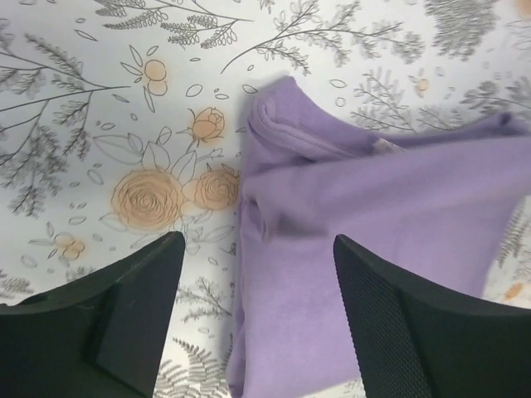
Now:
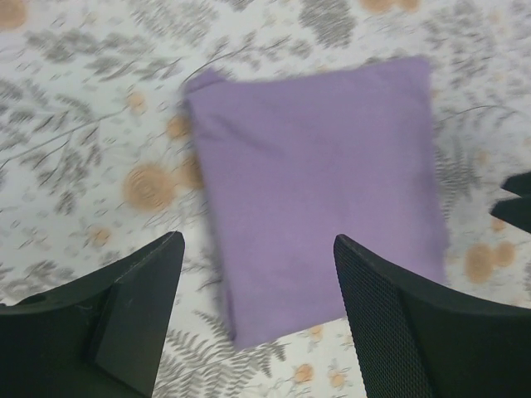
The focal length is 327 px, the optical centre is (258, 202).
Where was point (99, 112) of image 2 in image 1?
[96, 79]
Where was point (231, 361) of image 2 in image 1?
[201, 387]
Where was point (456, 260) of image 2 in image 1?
hidden
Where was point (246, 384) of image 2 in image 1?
out of view
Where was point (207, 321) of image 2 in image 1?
[186, 350]
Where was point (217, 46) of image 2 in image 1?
[299, 13]
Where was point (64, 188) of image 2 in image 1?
[27, 181]
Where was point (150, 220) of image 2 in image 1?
[143, 239]
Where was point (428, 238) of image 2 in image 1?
hidden
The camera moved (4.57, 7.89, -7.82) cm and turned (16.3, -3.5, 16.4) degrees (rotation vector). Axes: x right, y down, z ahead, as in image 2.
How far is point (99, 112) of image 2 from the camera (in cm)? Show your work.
Match in image 1: (96, 79)
Lens distortion: small
With the camera's turn undone = (96, 79) rotated by (-16.3, 3.5, -16.4) degrees = (113, 222)
Parallax in y = 222 - 112 = 110 px
Pixels from centre = 222 - 202 = 20 px
Depth = (focal length * move down - pixels from centre * move ahead) / parallax = (327 * 7.89 - 20 * (-7.82)) / 110 = (2580.03 - (-156.4)) / 110 = 2736.43 / 110 = 24.9 cm
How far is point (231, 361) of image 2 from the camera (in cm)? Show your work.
Match in image 1: (201, 387)
Lens distortion: small
With the camera's turn undone = (201, 387) rotated by (-16.3, 3.5, -16.4) degrees = (293, 545)
Parallax in y = 545 - 361 = 184 px
Pixels from centre = 545 - 202 = 343 px
Depth = (focal length * move down - pixels from centre * move ahead) / parallax = (327 * 7.89 - 343 * (-7.82)) / 184 = (2580.03 - (-2682.26)) / 184 = 5262.29 / 184 = 28.6 cm
